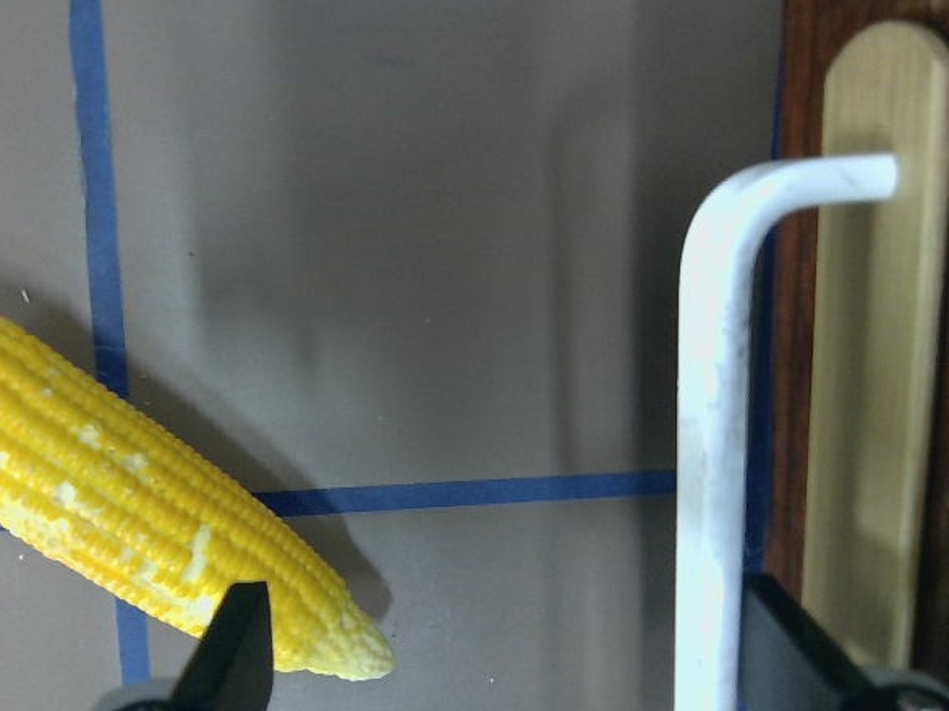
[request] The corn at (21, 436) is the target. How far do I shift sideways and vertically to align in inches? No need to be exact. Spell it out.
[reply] left: five inches, up: one inch
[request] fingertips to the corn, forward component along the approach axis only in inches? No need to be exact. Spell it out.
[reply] two inches
